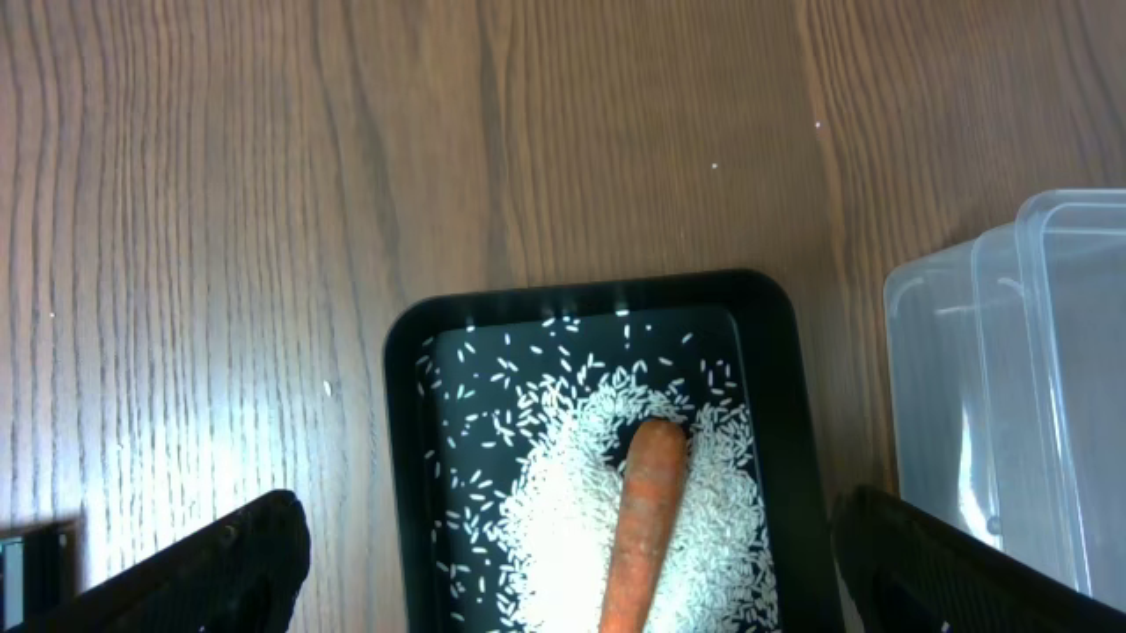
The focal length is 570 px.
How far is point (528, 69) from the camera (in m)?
0.306
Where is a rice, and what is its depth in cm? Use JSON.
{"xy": [563, 526], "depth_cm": 27.4}
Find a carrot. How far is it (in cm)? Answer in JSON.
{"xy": [646, 517], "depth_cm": 25.7}
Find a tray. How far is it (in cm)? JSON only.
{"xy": [409, 459], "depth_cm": 25.3}
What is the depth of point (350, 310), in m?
0.273
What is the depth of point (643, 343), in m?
0.293
